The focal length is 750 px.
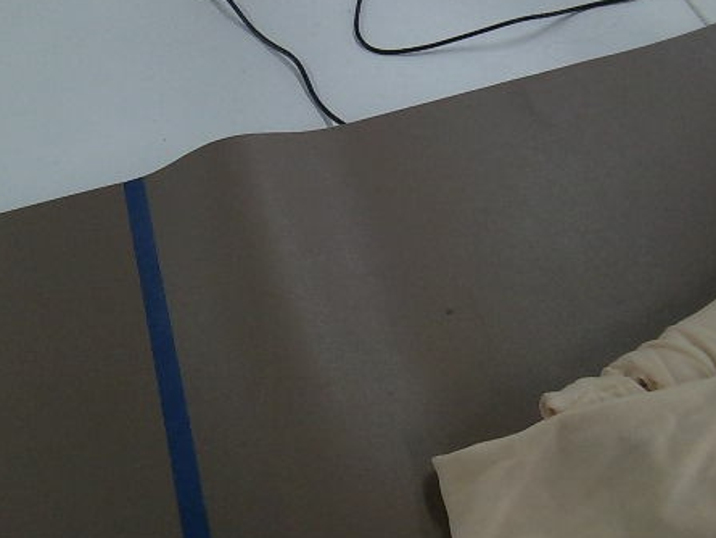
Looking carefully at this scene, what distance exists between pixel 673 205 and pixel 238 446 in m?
0.22

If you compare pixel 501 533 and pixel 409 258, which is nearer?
pixel 501 533

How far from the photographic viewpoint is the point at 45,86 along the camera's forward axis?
550 mm

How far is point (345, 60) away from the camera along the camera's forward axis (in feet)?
1.81

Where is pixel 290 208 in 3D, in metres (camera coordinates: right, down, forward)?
(-0.032, -0.028, 0.349)

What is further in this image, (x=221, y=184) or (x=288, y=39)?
(x=288, y=39)

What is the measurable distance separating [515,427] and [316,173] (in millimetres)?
151

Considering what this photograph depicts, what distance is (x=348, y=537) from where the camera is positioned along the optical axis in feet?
0.89

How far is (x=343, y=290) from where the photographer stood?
32.5cm

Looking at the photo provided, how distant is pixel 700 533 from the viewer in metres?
0.25

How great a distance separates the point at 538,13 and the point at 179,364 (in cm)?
40.9

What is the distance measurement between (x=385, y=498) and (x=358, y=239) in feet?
0.38

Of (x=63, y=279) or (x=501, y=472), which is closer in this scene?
(x=501, y=472)

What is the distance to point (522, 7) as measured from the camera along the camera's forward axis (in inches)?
22.66

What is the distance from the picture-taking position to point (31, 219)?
0.35 m

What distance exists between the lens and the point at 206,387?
0.30 m

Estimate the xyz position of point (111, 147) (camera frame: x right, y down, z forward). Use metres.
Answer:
(-0.170, -0.084, 0.515)

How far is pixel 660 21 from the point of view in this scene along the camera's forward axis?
561mm

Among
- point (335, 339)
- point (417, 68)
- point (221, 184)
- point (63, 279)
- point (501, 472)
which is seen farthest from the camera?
point (417, 68)

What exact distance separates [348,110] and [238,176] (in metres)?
0.19

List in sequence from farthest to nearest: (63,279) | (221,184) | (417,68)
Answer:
(417,68), (221,184), (63,279)

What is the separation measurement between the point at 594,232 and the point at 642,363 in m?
0.08

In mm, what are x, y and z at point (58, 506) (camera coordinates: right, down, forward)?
(-113, 90, 280)
